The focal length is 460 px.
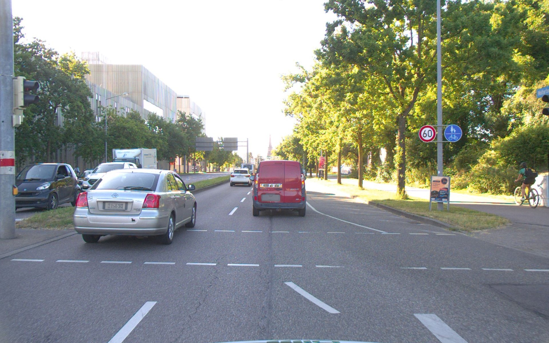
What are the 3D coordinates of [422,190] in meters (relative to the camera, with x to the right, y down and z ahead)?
(8.99, 1.32, 28.94)

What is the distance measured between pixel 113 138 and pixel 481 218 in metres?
45.6

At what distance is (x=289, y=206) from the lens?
46.6 feet

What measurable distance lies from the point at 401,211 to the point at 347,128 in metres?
13.1

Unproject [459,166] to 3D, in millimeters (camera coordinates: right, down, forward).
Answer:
(12537, -124, 32001)

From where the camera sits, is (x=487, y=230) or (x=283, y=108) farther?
(x=283, y=108)

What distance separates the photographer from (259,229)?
11.9m

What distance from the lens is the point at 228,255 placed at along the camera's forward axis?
828cm

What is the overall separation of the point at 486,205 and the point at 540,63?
19933 mm

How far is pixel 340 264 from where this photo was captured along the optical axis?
7.87m

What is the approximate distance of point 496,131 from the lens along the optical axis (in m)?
33.4

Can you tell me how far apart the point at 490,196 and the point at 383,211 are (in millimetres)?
7746

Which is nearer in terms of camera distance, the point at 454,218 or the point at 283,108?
the point at 454,218

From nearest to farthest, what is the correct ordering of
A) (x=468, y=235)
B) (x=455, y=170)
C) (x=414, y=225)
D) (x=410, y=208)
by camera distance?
(x=468, y=235)
(x=414, y=225)
(x=410, y=208)
(x=455, y=170)

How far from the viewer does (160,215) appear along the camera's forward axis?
8.30 meters

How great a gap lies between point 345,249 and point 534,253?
3.80 meters

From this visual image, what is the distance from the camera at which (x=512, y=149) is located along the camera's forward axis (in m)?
25.8

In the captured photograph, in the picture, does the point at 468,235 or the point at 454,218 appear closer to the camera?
the point at 468,235

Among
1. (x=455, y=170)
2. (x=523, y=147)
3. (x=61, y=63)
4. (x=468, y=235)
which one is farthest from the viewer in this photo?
(x=61, y=63)

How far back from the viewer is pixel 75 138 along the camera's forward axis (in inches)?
1733

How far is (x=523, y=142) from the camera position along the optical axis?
25.5m

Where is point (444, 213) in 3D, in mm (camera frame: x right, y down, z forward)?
(5362, 1392, 14941)

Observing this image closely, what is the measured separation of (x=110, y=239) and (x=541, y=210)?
48.4 ft
